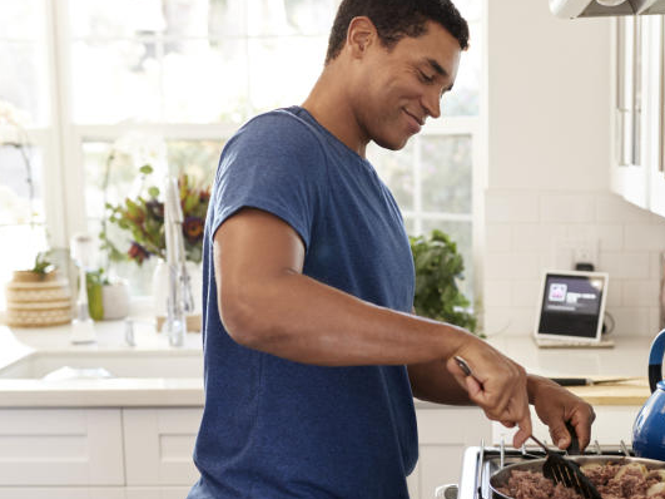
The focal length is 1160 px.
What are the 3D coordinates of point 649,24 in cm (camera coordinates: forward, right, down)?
(260, 71, -50)

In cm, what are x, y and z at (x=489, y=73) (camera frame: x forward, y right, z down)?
(343, 46, -52)

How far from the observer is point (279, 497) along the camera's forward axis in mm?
1645

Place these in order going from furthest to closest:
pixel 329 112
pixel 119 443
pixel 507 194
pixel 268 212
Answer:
pixel 507 194 > pixel 119 443 > pixel 329 112 > pixel 268 212

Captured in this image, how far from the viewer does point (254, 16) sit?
393 centimetres

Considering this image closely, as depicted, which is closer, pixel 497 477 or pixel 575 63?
pixel 497 477

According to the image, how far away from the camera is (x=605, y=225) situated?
3441mm

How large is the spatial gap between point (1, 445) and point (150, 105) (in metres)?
1.44

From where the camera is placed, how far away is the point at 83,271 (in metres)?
3.68

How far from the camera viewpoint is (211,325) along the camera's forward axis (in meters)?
1.68

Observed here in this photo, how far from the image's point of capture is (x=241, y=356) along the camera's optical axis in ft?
5.42

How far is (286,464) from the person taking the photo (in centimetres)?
164

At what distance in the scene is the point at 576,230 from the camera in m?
3.46

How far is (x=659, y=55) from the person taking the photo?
247 centimetres

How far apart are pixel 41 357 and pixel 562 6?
2.07 m

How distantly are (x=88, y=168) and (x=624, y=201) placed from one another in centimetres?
181

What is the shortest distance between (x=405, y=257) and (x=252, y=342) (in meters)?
0.47

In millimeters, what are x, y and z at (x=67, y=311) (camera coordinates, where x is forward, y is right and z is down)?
(3884, -883, 207)

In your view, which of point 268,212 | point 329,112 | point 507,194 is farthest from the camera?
point 507,194

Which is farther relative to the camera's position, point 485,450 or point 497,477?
point 485,450

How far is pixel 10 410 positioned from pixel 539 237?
1596mm

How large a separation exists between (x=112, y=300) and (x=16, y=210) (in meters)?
0.44
